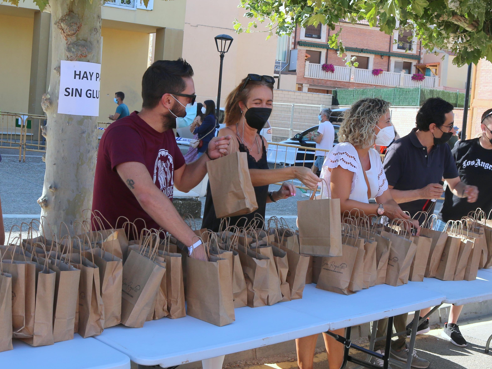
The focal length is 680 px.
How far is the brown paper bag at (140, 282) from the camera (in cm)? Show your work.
Endpoints: (148, 258), (125, 325)
Actual size ≈ 30.5 cm
Apparent size = √((148 - 125)² + (325 - 258)²) = 71 px
Distance from the camera = focal length · actual size / apparent size = 680 · 30.5 / 71 = 292.1 cm
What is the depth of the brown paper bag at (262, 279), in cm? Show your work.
Endpoints: (240, 244), (252, 307)
Actual size ≈ 31.6 cm
Apparent size = √((252 - 240)² + (307 - 244)²) = 64 px
Distance from the camera = focal length · actual size / apparent size = 680 · 31.6 / 64 = 335.8 cm
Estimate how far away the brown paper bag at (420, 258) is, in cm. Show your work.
Endpoints: (422, 235), (418, 281)
Actual size ≈ 29.2 cm
Apparent size = √((422 - 418)² + (281 - 235)²) = 46 px
Distance from the camera = focal length · actual size / apparent size = 680 · 29.2 / 46 = 431.7 cm
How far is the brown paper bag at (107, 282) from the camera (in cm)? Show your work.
Endpoints: (99, 247), (114, 325)
Actual size ≈ 33.2 cm
Apparent size = √((114 - 99)² + (325 - 247)²) = 79 px
Distance from the camera = focal length · actual size / apparent size = 680 · 33.2 / 79 = 285.8 cm
